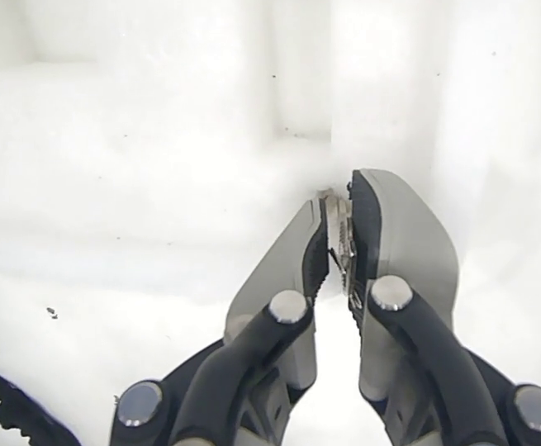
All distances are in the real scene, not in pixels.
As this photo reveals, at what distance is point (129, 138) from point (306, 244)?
0.275 feet

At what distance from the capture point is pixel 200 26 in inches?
4.72

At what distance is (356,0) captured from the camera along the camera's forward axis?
0.332 feet

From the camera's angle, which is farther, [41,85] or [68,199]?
[68,199]

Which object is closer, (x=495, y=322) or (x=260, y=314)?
(x=260, y=314)

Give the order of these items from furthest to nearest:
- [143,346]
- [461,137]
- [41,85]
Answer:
1. [143,346]
2. [41,85]
3. [461,137]

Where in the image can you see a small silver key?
(337, 243)

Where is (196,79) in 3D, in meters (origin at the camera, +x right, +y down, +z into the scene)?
(-0.024, -0.046, 0.130)

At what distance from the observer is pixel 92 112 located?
15.2 centimetres

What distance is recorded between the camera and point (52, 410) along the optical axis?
342mm

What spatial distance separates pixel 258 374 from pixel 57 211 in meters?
0.146

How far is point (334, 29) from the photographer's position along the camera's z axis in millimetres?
108

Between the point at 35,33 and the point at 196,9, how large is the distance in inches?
2.56

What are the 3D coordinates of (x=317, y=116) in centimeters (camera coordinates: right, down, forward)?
(1.4, -3.4, 12.5)

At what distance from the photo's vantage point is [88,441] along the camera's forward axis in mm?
354

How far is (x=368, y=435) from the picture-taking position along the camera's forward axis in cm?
25.4

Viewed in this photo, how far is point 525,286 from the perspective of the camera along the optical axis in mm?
162

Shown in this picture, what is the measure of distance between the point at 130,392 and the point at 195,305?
15.3 cm
